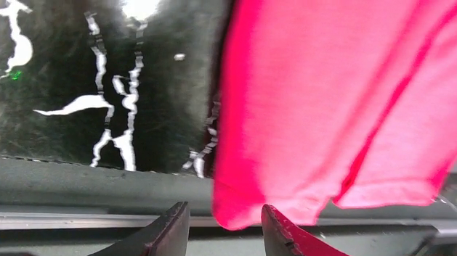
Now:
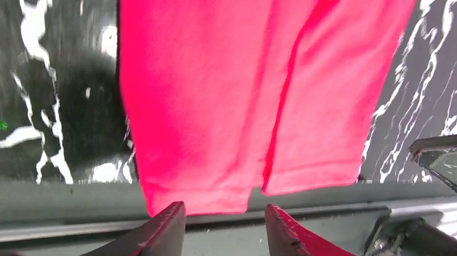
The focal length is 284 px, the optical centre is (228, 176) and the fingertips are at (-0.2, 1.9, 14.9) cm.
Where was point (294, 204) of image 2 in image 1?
[349, 215]
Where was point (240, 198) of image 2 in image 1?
[311, 209]
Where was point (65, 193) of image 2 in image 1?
[116, 178]
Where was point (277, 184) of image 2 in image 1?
[353, 197]
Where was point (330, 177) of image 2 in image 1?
[406, 194]
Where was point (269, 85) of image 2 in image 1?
[388, 82]
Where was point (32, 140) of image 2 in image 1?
[95, 109]
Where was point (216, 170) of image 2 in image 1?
[300, 174]
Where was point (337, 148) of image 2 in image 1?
[424, 163]
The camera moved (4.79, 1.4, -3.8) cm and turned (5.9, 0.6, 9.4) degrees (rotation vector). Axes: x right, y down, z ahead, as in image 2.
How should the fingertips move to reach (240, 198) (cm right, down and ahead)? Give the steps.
Same point in image 1: (311, 209)
Lens distortion: small
Corrected for the turn = (311, 209) rotated by (-5.9, -0.6, -9.4) degrees = (316, 225)
Shift in x = 316 − 240 = 76 px
Pixels from centre = 316 − 228 = 88 px
Depth = (focal length × move right − pixels from centre × move ahead) / shift = (284 × 4.79 − 88 × (-3.8)) / 76 = (1360.36 − (-334.4)) / 76 = 1694.76 / 76 = 22.3 cm
Right of the camera = (x − centre x) × depth / focal length = (240 − 228) × 22.3 / 284 = 0.9 cm
Down from the camera = (y − centre y) × depth / focal length = (198 − 176) × 22.3 / 284 = 1.7 cm
Offset = (right, down, depth) − fingertips = (0.9, 1.7, 22.3) − (-0.2, 1.9, 14.9) = (1.1, -0.2, 7.4) cm
If I closed now, would that point be between the fingertips? no
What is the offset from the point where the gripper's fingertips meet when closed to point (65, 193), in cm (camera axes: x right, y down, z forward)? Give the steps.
Same point in image 1: (116, 178)
Lens distortion: small
Corrected for the turn = (116, 178) rotated by (-5.9, -0.6, -9.4) degrees = (116, 226)
Shift in x = 116 − 65 = 51 px
Pixels from centre = 116 − 228 = -112 px
Depth = (focal length × move right − pixels from centre × move ahead) / shift = (284 × 4.79 − (-112) × (-3.8)) / 51 = (1360.36 − 425.6) / 51 = 934.76 / 51 = 18.3 cm
Right of the camera = (x − centre x) × depth / focal length = (65 − 228) × 18.3 / 284 = -10.5 cm
Down from the camera = (y − centre y) × depth / focal length = (193 − 176) × 18.3 / 284 = 1.1 cm
Offset = (right, down, depth) − fingertips = (-10.5, 1.1, 18.3) − (-0.2, 1.9, 14.9) = (-10.3, -0.8, 3.4) cm
If I closed now, would that point be between the fingertips? no
